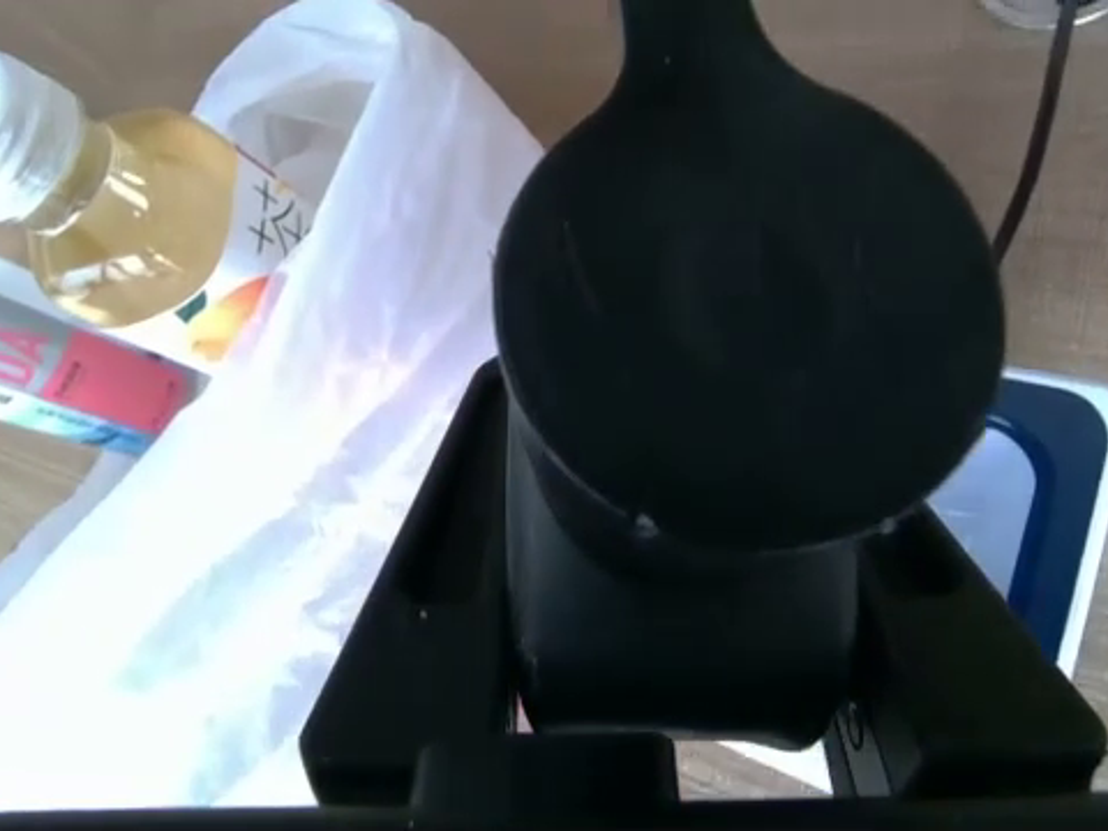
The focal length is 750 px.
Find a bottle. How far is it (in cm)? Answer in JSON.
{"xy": [160, 218], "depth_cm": 21.6}
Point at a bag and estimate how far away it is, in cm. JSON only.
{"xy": [121, 700], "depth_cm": 23.3}
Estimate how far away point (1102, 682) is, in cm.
18.4
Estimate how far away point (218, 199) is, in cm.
22.3
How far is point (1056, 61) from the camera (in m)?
0.238
